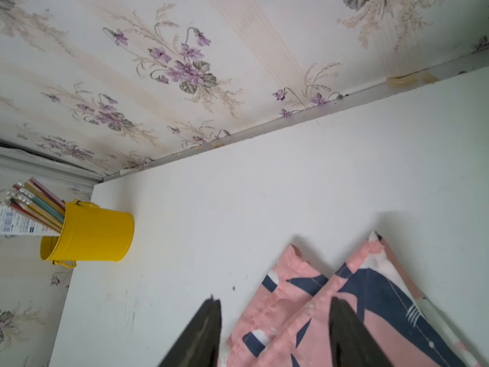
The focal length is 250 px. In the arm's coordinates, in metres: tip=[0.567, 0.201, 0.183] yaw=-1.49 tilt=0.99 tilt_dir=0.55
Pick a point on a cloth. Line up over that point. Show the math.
Cloth: at (276, 361)
Where the gripper would land: (376, 293)
Offset right in the picture ≈ -0.106 m
Offset up in the picture ≈ -0.063 m
Picture right, in the arm's axes = (cos(yaw), sin(yaw)) = (cos(-1.49), sin(-1.49)) = (0.081, -0.997)
Picture up, in the arm's axes = (-sin(yaw), cos(yaw)) = (0.997, 0.081)
Move = offset right × picture right + offset up × picture up = -0.106 × (0.081, -0.997) + (-0.063) × (0.997, 0.081) = (-0.071, 0.101) m
New position = tip + move = (0.567, 0.201) + (-0.071, 0.101) = (0.496, 0.302) m
Length of the move = √((-0.071)² + 0.101²) = 0.123 m
Lined up before the move (within 0.02 m)? 0.123 ≥ 0.02, so no
